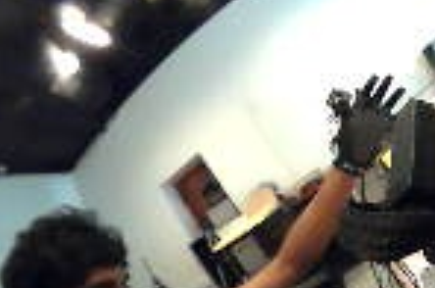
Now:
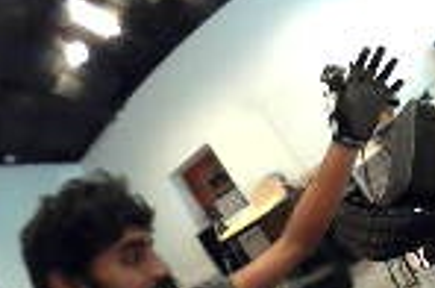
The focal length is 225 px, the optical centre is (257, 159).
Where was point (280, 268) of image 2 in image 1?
[273, 287]
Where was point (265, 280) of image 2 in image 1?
out of view
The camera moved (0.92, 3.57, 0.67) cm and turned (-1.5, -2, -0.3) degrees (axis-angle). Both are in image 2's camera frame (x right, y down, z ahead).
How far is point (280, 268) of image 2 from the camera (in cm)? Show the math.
In image 1: (273, 287)
Lens distortion: too large to triangulate
Depth: about 48.5 cm
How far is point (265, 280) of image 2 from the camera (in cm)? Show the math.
In image 1: out of view, so can't triangulate
Depth: about 48.1 cm
